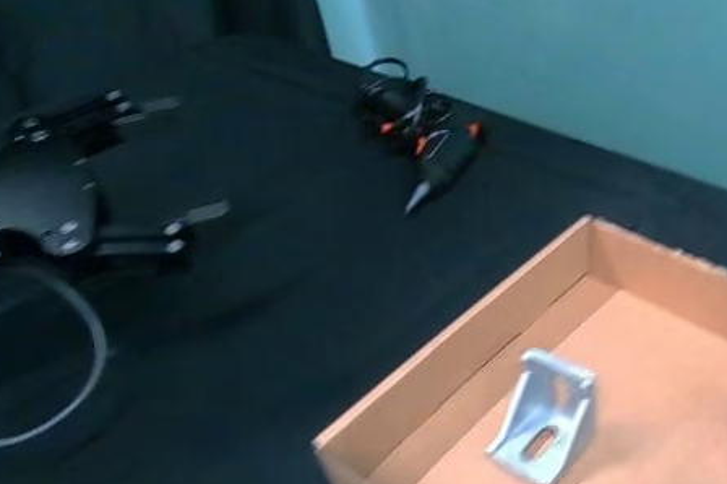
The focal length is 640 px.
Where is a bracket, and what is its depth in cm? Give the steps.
Pixel: (547, 431)
Endpoints: (526, 480), (569, 364)
Apparent span = sqrt((569 - 526)^2 + (480 - 364)^2) = 124 px
Actual span: about 5.6 cm
Depth = focal length * actual span / apparent span = 640 * 5.6 / 124 = 28.9 cm
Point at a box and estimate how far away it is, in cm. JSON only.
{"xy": [680, 338], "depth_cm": 34.5}
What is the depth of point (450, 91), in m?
0.98
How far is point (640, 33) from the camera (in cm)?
71.2
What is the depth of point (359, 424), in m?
0.28
